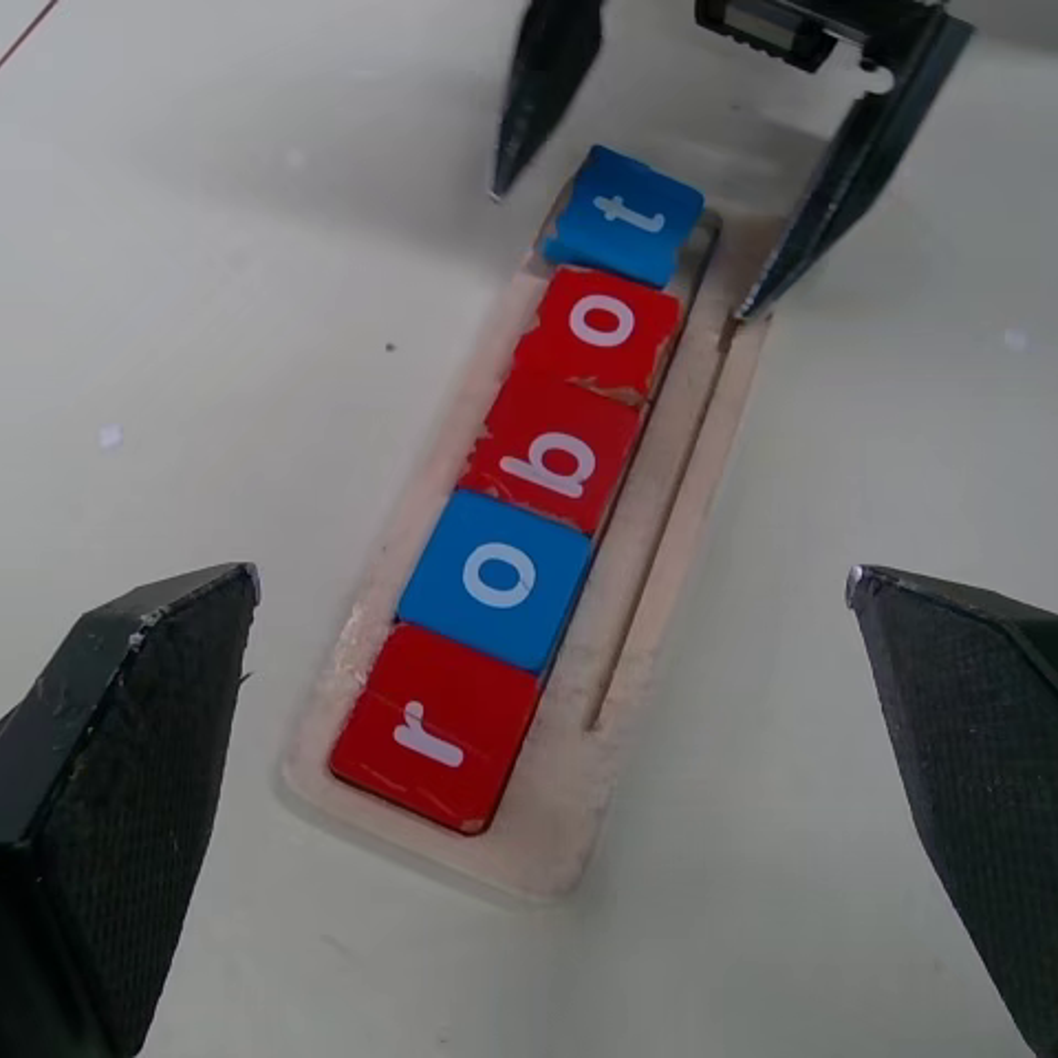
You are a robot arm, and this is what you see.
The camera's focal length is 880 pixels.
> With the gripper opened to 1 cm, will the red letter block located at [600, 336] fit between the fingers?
no
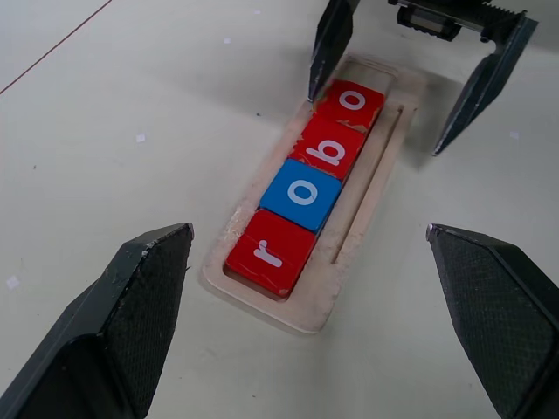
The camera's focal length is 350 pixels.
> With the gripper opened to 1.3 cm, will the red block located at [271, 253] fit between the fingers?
no
